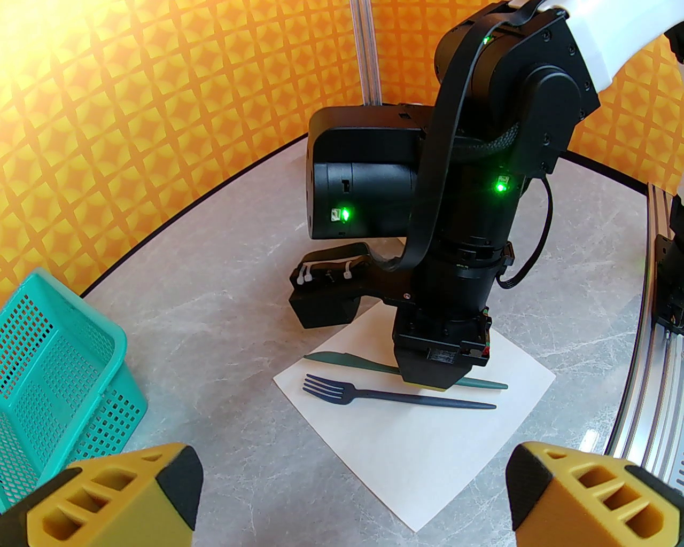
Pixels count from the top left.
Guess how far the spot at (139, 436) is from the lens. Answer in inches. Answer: Maybe 12.1 inches.
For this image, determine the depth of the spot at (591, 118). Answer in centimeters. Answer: The depth is 53.6 centimeters.
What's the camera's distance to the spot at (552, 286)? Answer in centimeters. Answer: 37.2 centimeters, roughly.
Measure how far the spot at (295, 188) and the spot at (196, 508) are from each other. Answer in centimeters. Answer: Best guess: 55.1 centimeters.
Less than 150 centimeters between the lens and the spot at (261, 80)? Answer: Yes
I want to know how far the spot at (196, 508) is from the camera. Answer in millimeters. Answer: Approximately 85 millimeters.
